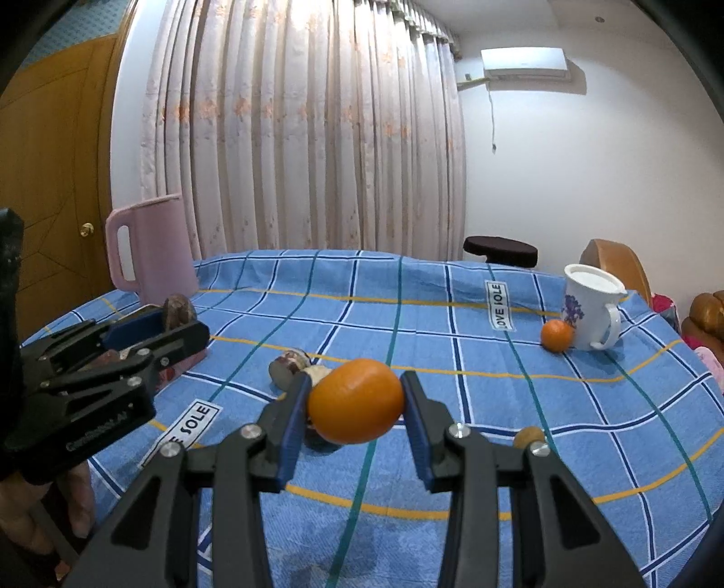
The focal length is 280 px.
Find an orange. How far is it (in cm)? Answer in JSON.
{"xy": [358, 403], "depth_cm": 9.7}
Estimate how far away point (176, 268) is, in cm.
46.4
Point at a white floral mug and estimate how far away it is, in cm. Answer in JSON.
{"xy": [589, 284], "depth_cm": 25.6}
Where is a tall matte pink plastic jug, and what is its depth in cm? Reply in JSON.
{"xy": [162, 256], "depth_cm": 43.3}
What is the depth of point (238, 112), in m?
0.916
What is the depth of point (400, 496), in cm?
14.8
